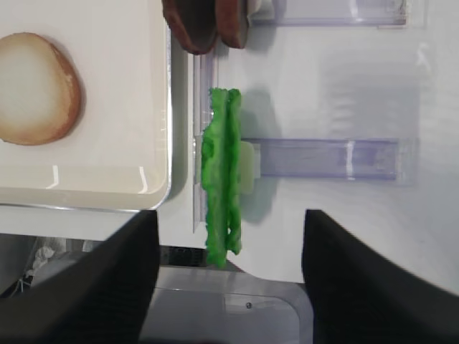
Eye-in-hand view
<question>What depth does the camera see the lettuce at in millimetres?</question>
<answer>196 mm</answer>
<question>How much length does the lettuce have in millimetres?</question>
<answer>108 mm</answer>
